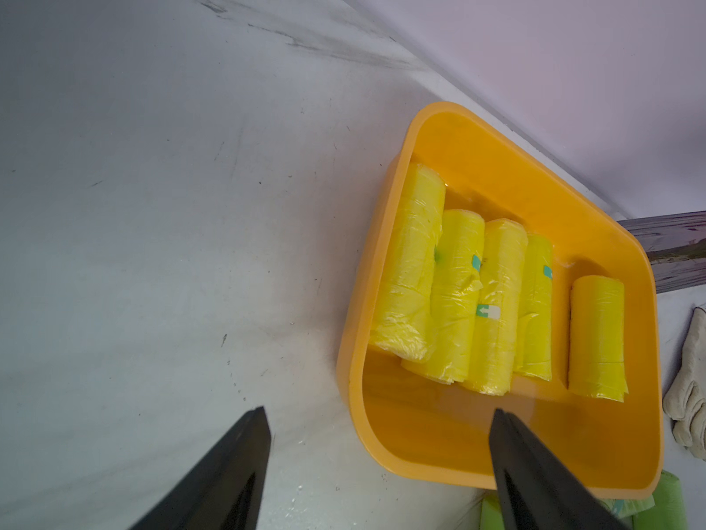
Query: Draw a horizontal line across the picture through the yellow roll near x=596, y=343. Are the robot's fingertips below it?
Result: Yes.
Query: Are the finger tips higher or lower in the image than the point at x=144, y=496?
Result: Higher.
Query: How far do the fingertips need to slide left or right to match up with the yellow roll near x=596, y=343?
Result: Right by 22.5 cm.
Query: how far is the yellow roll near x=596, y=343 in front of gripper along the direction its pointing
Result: 19.0 cm.
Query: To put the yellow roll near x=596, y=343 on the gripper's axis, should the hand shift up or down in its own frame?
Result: Down.
